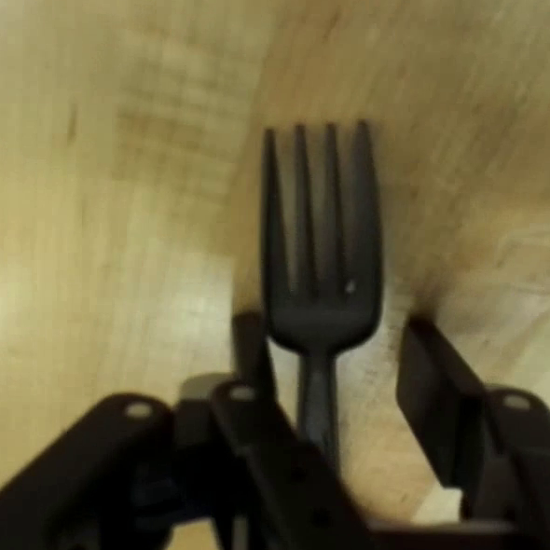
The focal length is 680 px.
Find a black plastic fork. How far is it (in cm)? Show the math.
Position in the image: (324, 314)
Edges: (263, 296), (381, 296)
Apparent size = 381 - 263 = 118 px
Physical size ≈ 2.5 cm
Distance from the camera = focal length * physical size / apparent size = 680 * 2.5 / 118 = 14.4 cm
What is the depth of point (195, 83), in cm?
12.9
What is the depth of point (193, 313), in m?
0.164
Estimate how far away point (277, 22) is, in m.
0.121
